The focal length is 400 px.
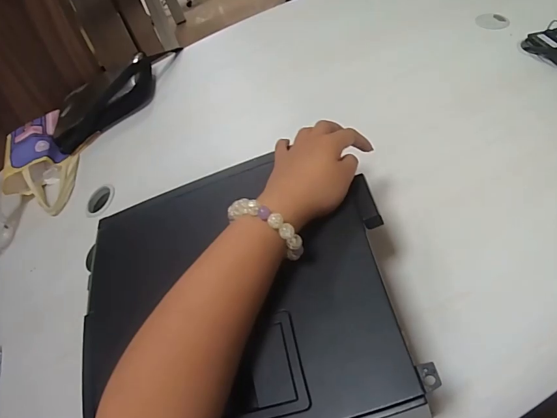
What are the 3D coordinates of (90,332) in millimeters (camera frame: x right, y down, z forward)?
(-208, 125, 377)

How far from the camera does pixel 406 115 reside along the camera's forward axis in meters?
0.526

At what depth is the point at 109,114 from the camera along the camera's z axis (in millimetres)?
790

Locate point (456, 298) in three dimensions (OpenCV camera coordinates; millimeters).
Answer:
(168, 88, 350)

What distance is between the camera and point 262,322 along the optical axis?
0.313 m

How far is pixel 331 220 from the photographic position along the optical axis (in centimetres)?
34.5

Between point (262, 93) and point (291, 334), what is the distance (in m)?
0.479

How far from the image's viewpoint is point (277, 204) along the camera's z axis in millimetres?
315

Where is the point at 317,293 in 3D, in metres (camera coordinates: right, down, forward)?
(0.030, 0.067, 0.312)

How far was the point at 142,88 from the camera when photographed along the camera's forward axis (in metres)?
0.807

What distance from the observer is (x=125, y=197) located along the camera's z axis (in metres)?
0.637

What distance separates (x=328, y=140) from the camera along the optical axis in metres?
0.364

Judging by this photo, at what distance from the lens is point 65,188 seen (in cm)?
71.9
